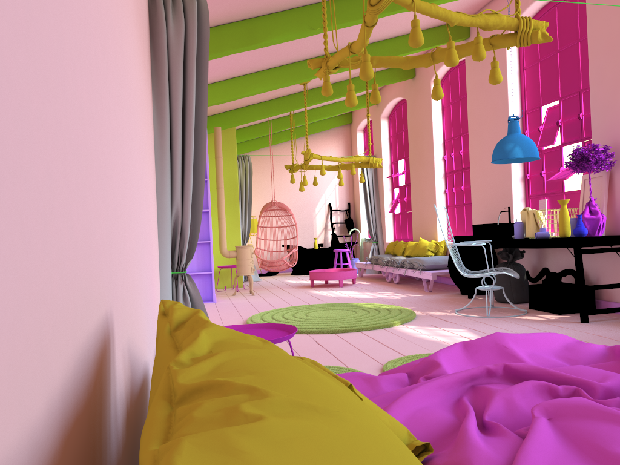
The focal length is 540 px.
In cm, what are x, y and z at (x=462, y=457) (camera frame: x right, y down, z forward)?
(38, 54, 133)

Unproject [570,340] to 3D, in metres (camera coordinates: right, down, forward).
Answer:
(1.24, 0.49, 2.56)

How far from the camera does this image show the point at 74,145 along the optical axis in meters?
1.00

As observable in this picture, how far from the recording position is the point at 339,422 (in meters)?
0.72

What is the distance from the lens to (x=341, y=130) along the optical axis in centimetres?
1420

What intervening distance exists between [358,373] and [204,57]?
249 cm

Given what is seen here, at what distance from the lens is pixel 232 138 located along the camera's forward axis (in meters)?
10.3

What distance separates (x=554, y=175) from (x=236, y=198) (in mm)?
5821

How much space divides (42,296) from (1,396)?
20 cm

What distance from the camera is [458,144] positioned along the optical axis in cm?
909

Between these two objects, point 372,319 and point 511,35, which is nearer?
point 511,35

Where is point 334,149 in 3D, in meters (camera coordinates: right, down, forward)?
(0.65, -2.34, 14.16)

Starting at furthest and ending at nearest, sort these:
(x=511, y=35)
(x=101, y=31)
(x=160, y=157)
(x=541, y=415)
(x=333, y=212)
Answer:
(x=333, y=212) → (x=511, y=35) → (x=160, y=157) → (x=541, y=415) → (x=101, y=31)

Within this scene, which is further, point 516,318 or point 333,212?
point 333,212

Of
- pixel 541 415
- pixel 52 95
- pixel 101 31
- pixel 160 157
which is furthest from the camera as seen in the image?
pixel 160 157

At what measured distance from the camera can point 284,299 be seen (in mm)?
8127

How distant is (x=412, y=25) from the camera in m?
3.44

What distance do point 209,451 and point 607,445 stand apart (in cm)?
126

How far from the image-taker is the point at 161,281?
3.38 metres

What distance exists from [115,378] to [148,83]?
2.27 meters

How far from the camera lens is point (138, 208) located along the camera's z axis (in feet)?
7.27

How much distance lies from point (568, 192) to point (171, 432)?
22.2 feet
